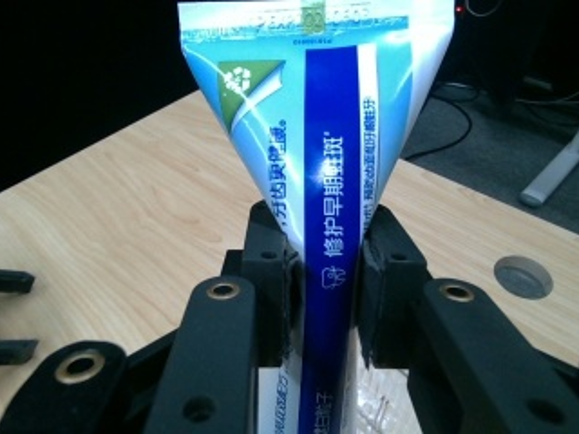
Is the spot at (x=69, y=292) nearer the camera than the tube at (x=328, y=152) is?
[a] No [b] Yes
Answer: a
